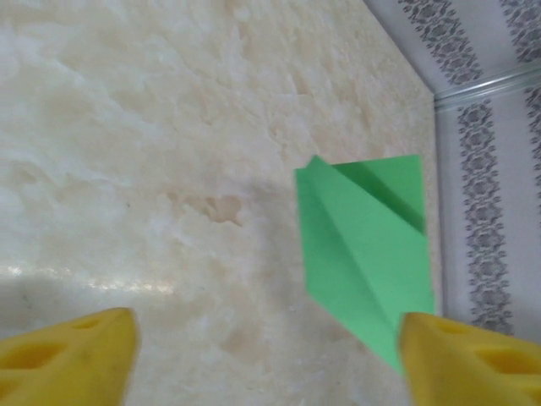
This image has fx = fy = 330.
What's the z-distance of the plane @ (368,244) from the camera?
~9.0 in

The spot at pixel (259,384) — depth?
~11.8 in

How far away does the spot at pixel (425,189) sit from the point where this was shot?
~27.2 in

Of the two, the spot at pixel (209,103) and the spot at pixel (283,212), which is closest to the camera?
the spot at pixel (209,103)

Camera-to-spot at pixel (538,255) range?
~25.4 in

